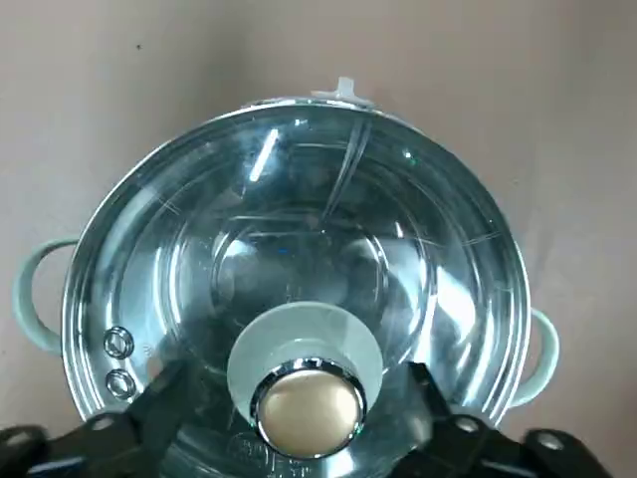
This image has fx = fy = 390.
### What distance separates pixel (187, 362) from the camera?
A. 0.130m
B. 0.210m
B.

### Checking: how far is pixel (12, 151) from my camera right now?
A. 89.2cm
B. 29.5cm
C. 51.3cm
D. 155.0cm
B.

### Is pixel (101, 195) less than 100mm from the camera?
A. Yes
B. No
B.

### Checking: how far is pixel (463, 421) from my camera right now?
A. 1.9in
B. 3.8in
B.

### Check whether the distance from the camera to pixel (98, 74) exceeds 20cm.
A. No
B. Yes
B.

